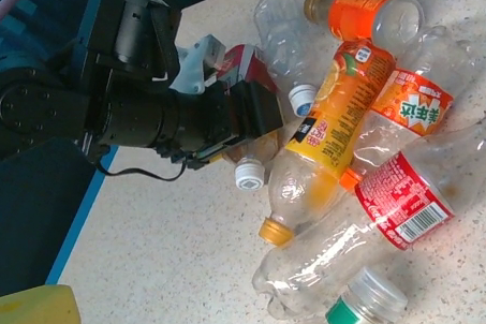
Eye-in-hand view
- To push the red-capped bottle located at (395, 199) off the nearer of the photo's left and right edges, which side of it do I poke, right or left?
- Left
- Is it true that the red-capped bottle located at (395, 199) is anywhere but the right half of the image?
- No
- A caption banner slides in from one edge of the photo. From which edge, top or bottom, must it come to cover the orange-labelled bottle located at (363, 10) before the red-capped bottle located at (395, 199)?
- Top
